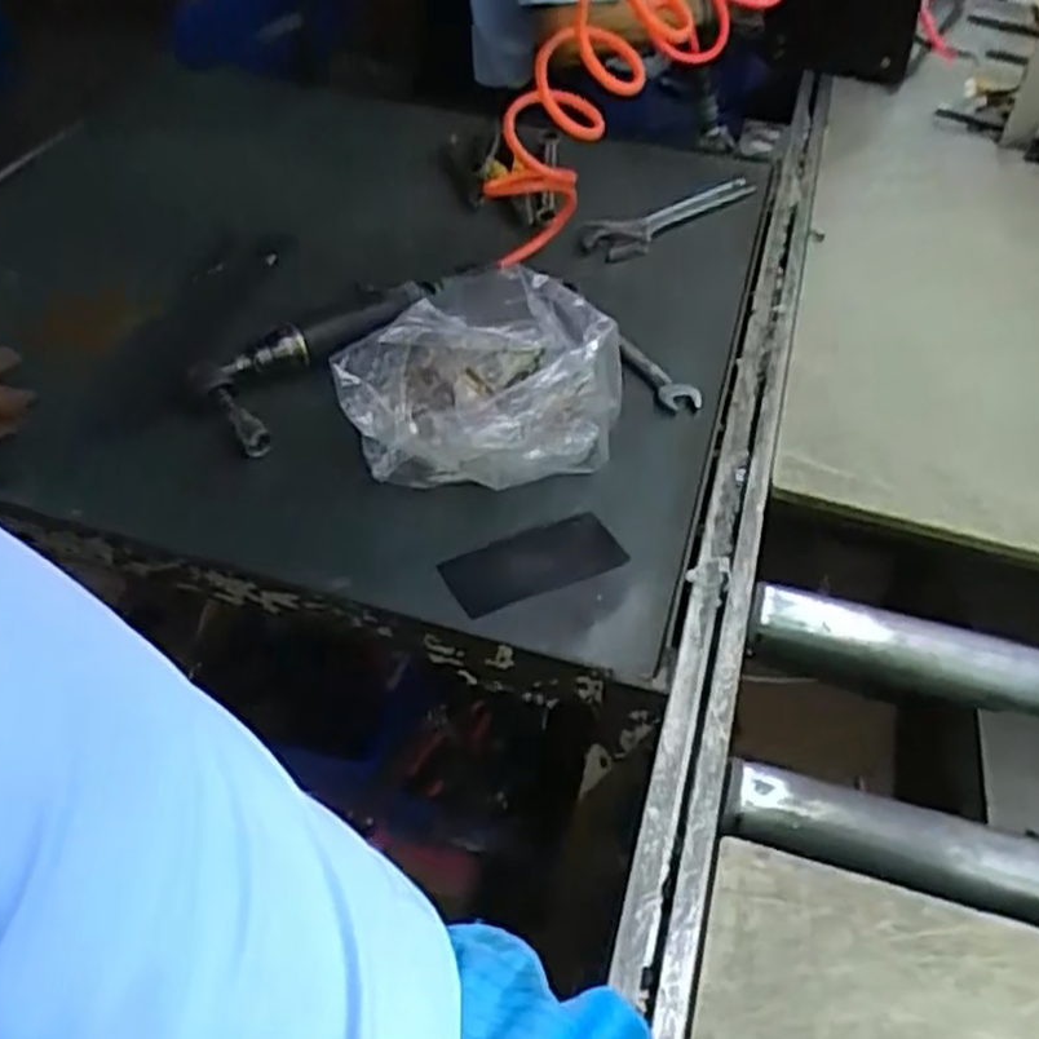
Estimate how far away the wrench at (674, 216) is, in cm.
96.1
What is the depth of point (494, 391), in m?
0.65
